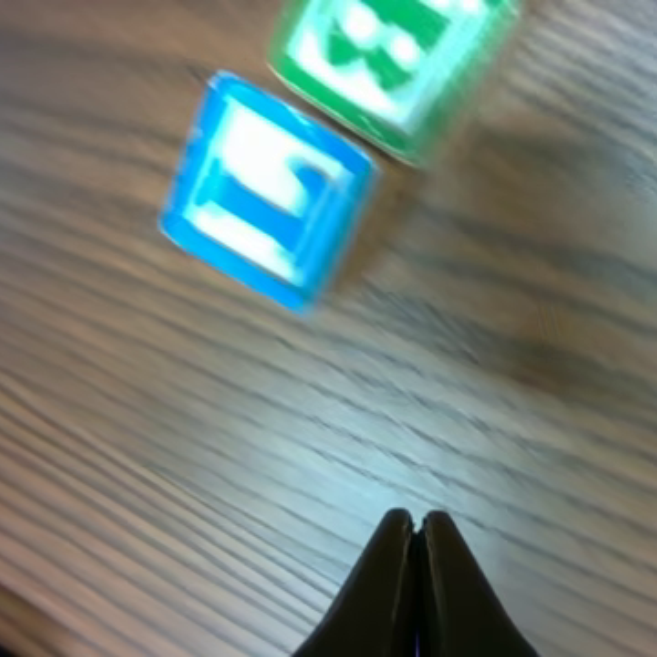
Prompt: Suppose the robot spins its wrist half a turn around the camera's viewing axis. Would the green-faced block at [385, 61] then appear right or left of the blue-faced block at [276, 179]?
Response: left

Prompt: Which direction, right or left, in the image should the blue-faced block at [276, 179] be carried to place it onto the green-faced block at [385, 61]?
Response: right

